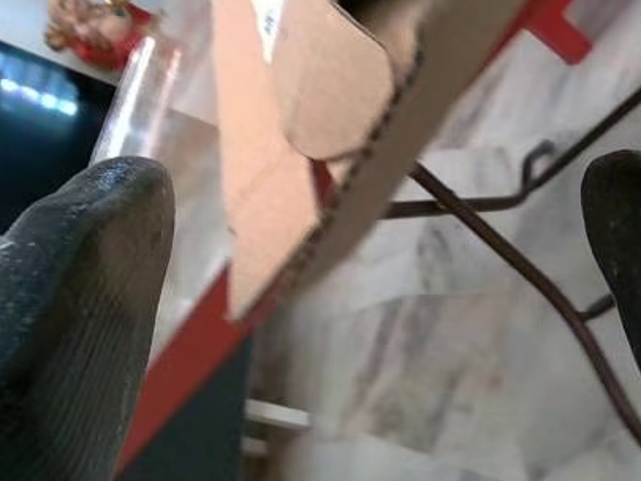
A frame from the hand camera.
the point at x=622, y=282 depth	8.8 cm
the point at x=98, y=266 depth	6.8 cm
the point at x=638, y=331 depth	8.5 cm
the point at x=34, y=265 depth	6.5 cm
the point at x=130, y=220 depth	7.9 cm
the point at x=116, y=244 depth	7.4 cm
